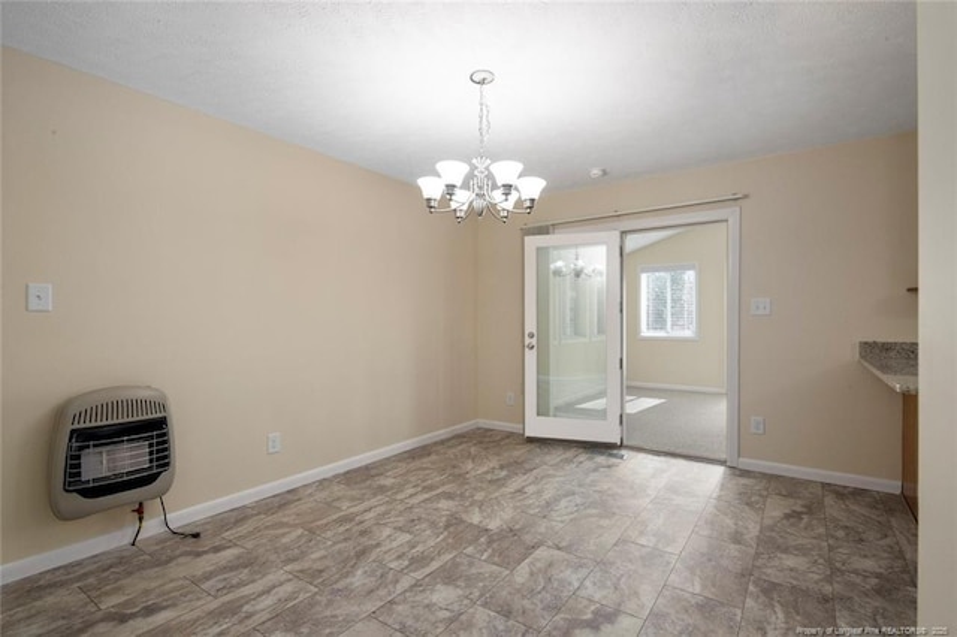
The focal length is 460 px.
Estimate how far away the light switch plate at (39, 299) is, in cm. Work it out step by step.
Opposite edges: (39, 283), (39, 312)
Actual span: about 13.7 cm
Span in the image = 312 - 283 = 29 px
Distance from the camera = focal length * actual span / span in the image = 460 * 13.7 / 29 = 217.3 cm
